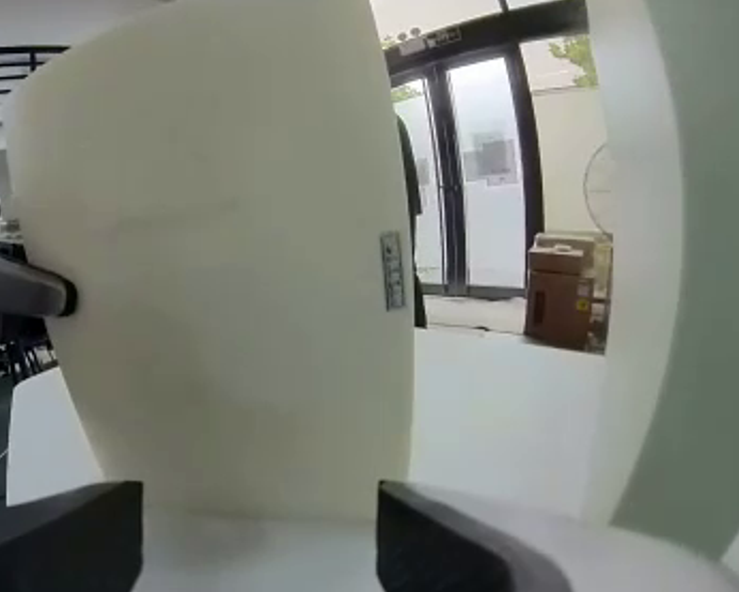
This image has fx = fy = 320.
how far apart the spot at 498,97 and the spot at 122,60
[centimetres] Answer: 359.8 centimeters
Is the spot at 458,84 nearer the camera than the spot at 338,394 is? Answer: No
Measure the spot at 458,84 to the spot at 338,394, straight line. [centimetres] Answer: 372.0 centimeters
